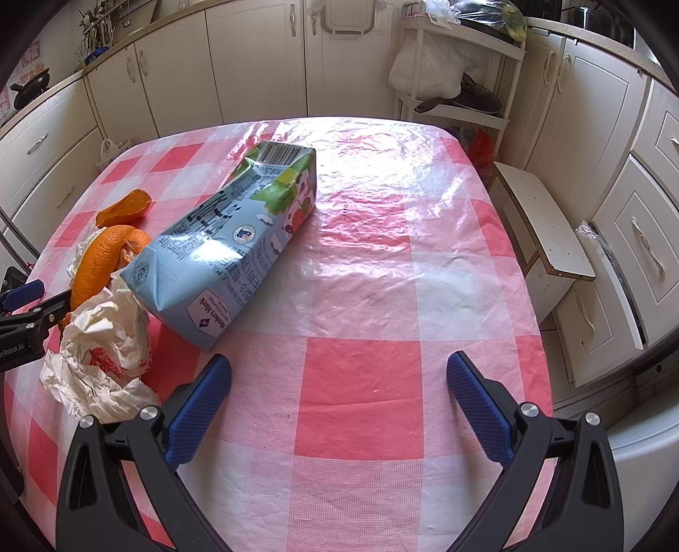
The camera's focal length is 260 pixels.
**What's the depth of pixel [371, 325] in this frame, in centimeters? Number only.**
12.5

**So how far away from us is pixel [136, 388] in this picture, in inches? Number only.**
3.2

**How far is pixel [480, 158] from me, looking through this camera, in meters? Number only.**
0.758

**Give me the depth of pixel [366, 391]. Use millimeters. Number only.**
107

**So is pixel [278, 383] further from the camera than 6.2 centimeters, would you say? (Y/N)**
Y

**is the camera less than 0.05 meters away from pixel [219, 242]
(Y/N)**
N

